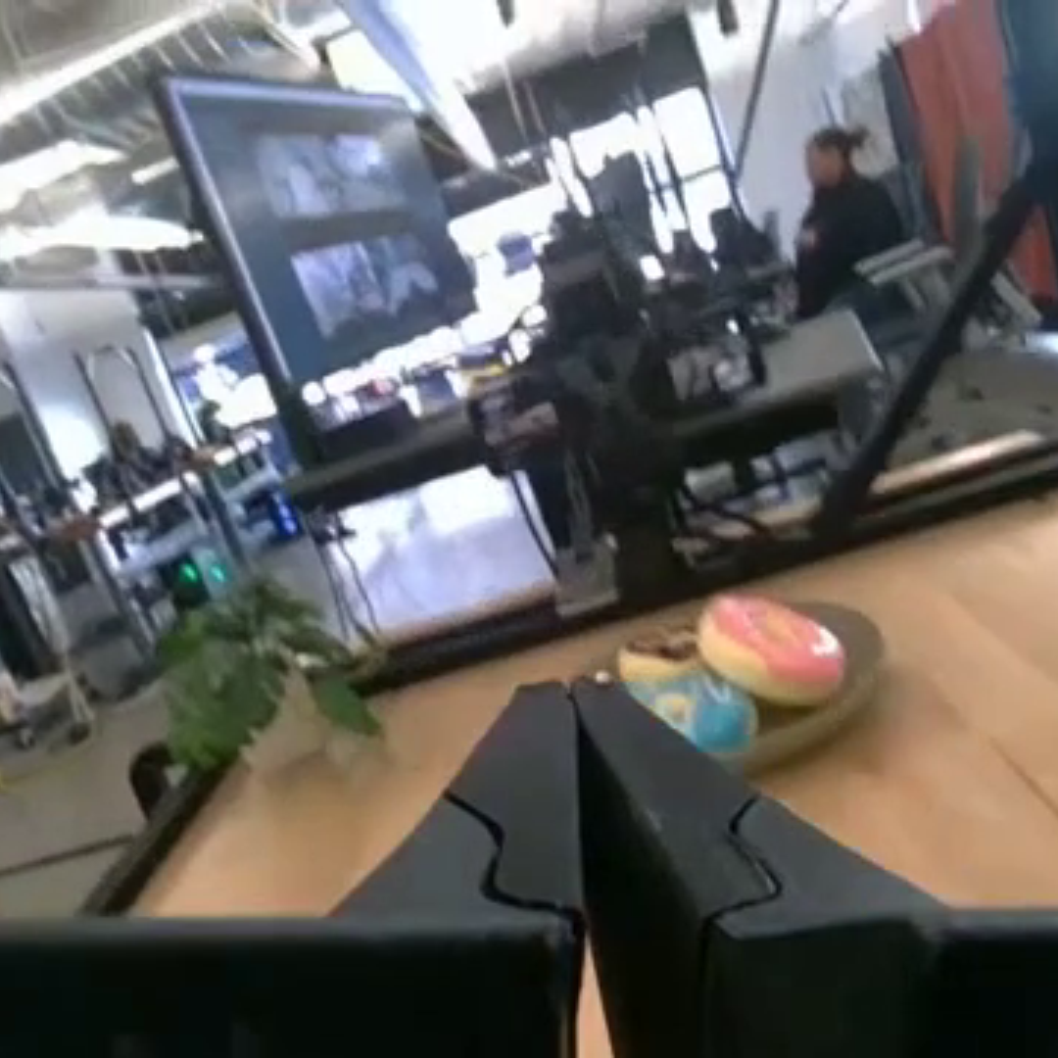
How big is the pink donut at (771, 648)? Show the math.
Actual size ≈ 8.4 cm
Edge pixels: (706, 609), (842, 691)
Size in pixels = √((842 − 706)² + (691 − 609)²) = 159 px
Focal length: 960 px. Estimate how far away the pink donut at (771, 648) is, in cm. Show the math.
Distance = focal length × actual size ÷ size in pixels = 960 × 8.4 ÷ 159 = 50.7 cm
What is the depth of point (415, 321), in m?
1.488
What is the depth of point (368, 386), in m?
1.341
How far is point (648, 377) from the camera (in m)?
0.599
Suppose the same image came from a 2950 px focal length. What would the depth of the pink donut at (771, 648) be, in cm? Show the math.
Distance = focal length × actual size ÷ size in pixels = 2950 × 8.4 ÷ 159 = 155.8 cm
